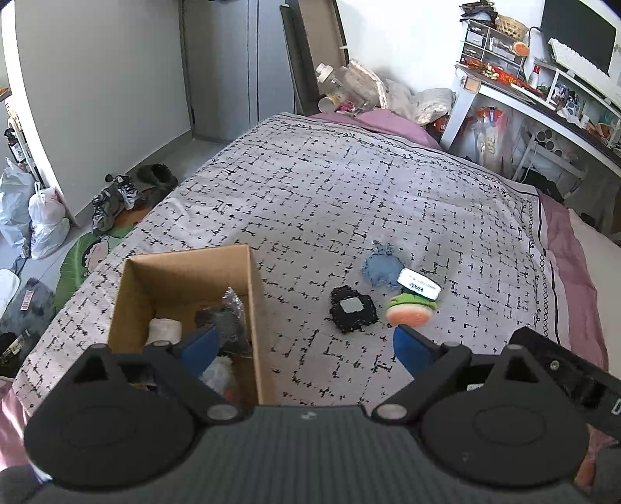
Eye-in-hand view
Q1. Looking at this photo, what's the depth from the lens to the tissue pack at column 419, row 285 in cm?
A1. 31.8 cm.

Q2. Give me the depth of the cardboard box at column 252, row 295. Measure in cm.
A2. 26.7 cm.

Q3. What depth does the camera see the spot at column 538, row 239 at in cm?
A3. 49.6 cm.

